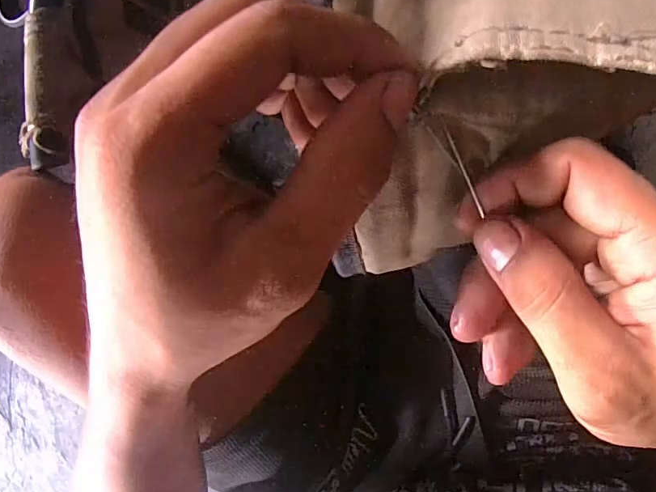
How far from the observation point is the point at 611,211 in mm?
123

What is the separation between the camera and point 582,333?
12.3cm

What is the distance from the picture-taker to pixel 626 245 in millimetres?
121

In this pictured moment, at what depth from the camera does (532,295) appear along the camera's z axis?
0.433 feet

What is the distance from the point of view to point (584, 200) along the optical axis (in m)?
0.13

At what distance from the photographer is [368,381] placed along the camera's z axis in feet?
1.12

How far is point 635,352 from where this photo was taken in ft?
0.39
